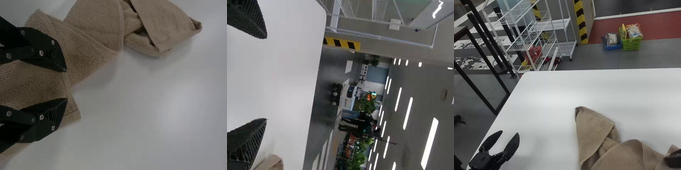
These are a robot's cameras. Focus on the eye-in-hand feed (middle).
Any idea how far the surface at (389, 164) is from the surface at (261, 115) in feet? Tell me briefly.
About 26.0 feet, straight-line.
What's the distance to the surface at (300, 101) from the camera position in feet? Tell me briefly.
Close to 1.7 feet.
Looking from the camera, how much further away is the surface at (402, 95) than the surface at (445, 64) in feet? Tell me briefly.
18.0 feet.
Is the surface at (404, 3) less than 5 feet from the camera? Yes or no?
no
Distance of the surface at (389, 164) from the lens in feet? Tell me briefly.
23.6 feet from the camera.
